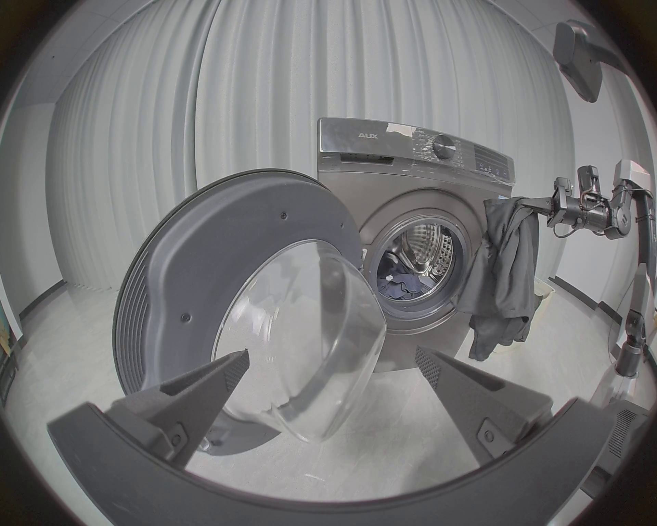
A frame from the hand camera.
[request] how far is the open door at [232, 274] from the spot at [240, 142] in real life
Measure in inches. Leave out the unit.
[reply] 37
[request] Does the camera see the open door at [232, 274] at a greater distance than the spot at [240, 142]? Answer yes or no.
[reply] No
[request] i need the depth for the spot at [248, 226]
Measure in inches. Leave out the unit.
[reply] 6
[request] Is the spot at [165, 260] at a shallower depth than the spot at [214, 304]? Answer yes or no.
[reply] Yes
